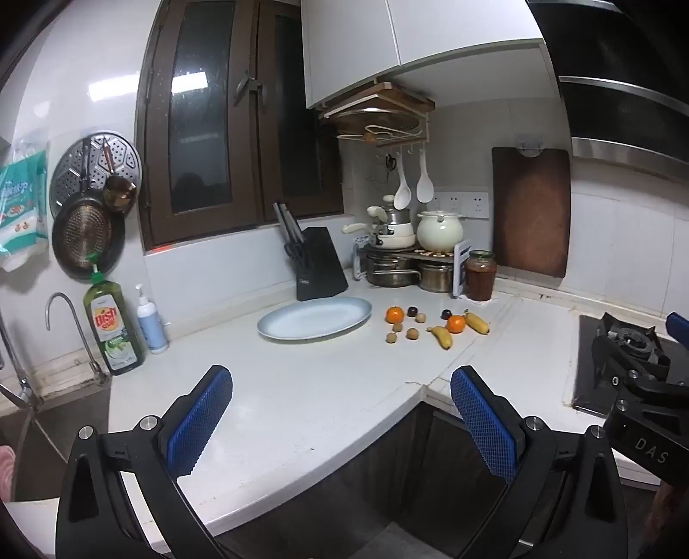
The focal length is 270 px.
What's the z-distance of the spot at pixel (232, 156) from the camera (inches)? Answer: 27.0in
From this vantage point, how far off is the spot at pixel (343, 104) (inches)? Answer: 26.3in
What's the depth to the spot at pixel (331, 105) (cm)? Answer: 73.0cm
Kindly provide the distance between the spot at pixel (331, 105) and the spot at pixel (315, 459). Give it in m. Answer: 0.952m
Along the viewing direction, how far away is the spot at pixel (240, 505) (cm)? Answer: 22.5cm
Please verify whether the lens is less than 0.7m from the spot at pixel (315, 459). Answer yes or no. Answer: yes
